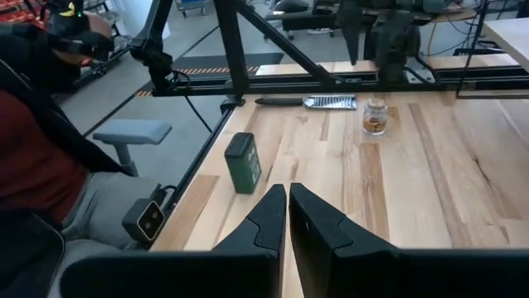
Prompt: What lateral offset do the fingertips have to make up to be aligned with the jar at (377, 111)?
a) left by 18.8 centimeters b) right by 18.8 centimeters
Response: b

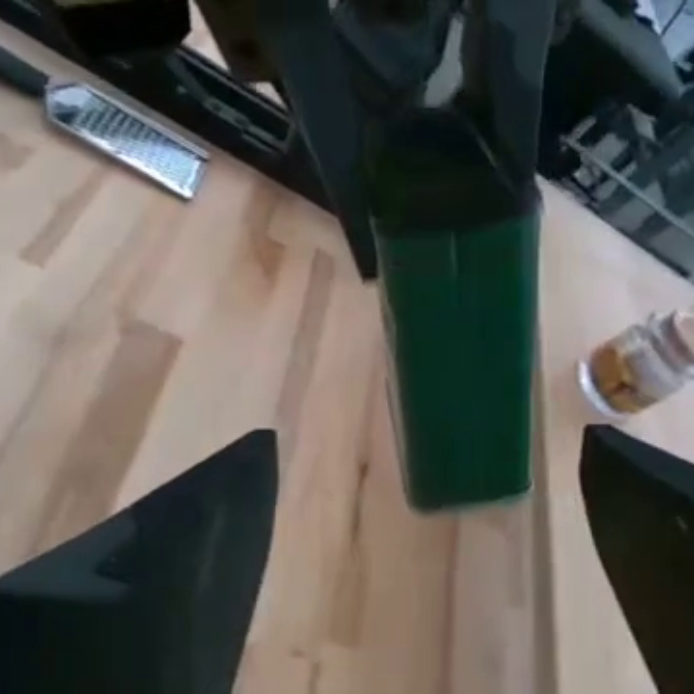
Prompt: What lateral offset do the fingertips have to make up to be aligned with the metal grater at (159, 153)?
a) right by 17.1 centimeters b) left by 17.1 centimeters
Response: b

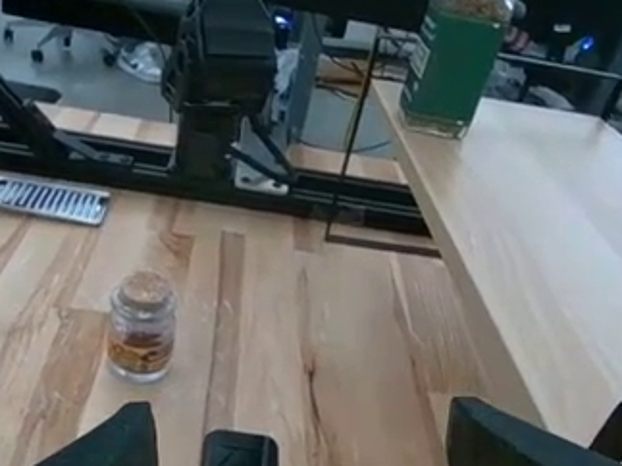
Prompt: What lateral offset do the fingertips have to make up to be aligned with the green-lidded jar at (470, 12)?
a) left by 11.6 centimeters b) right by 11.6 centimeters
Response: b

